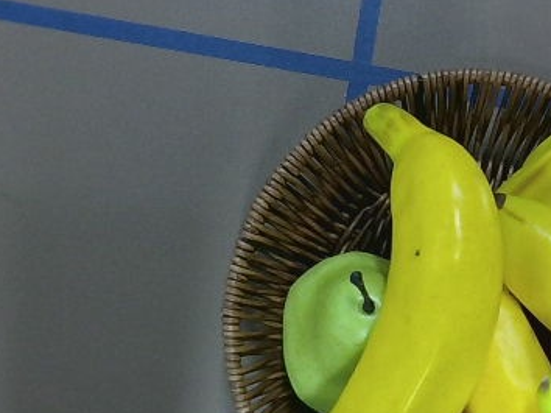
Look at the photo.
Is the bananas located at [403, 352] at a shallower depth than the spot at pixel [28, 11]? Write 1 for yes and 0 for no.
1

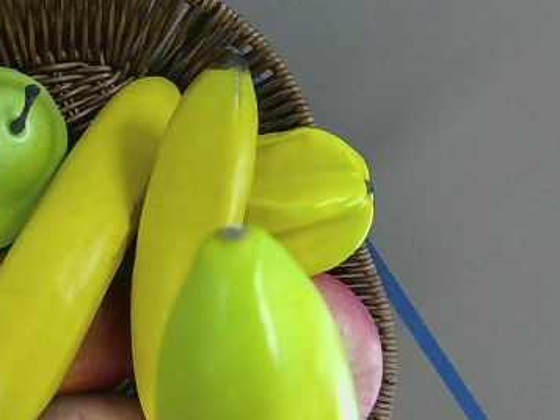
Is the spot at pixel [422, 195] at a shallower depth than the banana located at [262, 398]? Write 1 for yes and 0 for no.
0

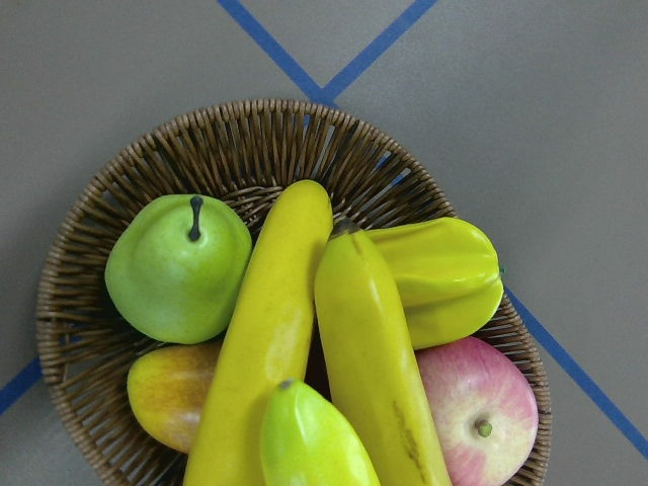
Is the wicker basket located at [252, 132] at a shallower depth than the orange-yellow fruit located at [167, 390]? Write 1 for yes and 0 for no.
0

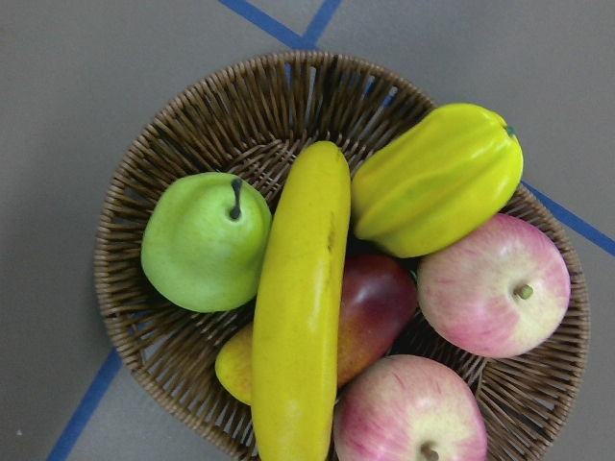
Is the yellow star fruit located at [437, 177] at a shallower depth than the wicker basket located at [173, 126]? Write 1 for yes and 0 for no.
1

